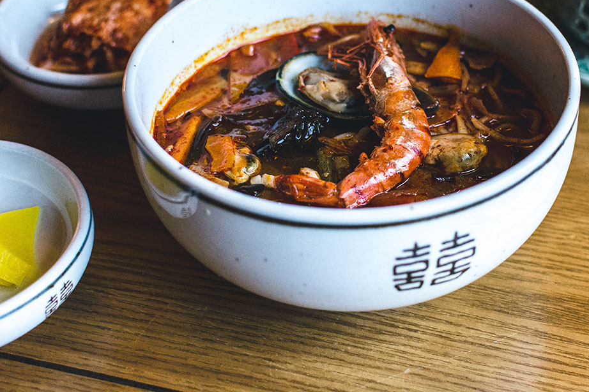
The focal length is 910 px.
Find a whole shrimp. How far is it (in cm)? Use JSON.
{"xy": [393, 139], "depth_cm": 38.6}
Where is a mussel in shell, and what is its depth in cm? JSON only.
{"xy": [332, 88], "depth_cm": 43.1}
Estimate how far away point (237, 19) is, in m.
0.447
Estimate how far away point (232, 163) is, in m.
0.392
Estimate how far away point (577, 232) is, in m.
0.415
